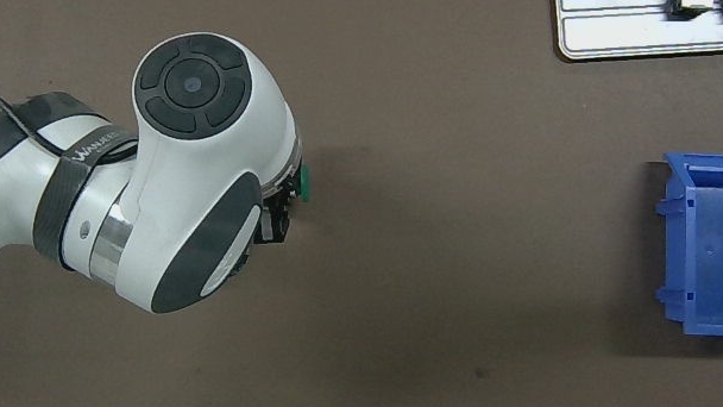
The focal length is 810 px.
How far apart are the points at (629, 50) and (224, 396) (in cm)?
56.0
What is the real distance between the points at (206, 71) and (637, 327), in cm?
57.5
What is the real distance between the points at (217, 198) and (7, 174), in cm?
12.9
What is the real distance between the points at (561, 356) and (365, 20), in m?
0.41
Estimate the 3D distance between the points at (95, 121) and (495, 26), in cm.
49.1
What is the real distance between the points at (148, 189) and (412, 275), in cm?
41.7
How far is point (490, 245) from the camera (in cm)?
84.9
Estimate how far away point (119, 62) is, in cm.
86.5
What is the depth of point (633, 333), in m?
0.84
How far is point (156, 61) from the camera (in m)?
0.48
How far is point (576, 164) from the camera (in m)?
0.85
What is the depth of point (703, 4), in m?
0.85
